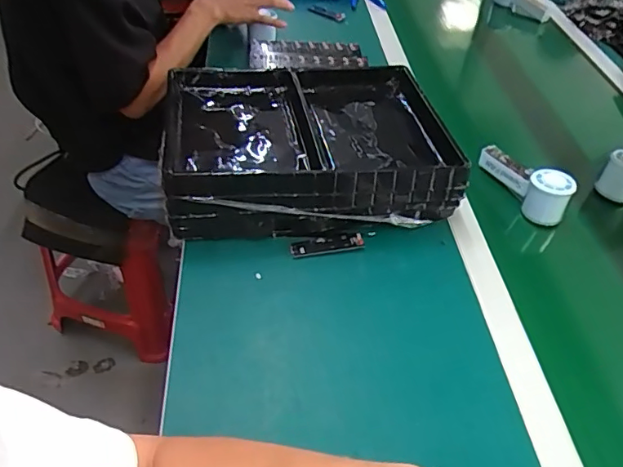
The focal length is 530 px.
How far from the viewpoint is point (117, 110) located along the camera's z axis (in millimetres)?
927

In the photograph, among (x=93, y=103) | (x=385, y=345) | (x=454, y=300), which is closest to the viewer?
(x=385, y=345)

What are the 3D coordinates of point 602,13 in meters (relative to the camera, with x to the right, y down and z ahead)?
(0.651, -0.493, 1.190)

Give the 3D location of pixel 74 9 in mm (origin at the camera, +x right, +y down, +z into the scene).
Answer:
(-365, -346, 818)

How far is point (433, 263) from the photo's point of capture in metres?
0.68

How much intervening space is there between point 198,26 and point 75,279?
2.919ft

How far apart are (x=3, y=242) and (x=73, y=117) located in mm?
921

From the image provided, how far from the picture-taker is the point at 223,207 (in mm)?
635

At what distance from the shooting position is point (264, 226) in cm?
66.6

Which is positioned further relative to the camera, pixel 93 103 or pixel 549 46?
pixel 549 46

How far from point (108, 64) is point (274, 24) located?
34.1 cm

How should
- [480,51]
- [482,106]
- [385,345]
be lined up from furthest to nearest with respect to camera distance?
[482,106] > [480,51] > [385,345]

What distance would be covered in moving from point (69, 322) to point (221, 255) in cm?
92.3

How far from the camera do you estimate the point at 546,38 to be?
4.211ft

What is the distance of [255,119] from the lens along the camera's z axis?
784mm

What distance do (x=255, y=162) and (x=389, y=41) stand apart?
0.70 meters

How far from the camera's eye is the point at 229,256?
25.77 inches

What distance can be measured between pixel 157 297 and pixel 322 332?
0.74m

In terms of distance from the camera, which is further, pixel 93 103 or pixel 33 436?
pixel 93 103

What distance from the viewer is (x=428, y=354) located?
590mm

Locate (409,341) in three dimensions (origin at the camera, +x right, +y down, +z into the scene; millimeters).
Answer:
(110, 121, 595)

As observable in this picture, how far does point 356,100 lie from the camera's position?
0.83 m

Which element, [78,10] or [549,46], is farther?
[549,46]
